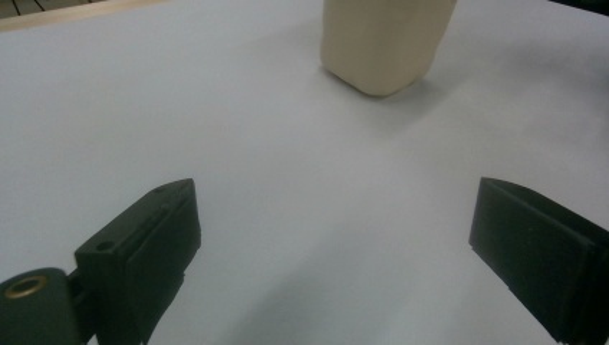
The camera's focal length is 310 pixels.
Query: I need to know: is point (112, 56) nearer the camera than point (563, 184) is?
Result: no
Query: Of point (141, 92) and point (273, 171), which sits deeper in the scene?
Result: I'd go with point (141, 92).
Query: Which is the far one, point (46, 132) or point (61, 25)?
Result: Point (61, 25) is the more distant one.
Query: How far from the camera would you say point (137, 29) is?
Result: It's about 318mm away.
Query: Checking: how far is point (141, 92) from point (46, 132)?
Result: Just about 69mm.
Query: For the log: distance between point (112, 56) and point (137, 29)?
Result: About 57mm apart.
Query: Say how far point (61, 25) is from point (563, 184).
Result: Estimated: 461mm.
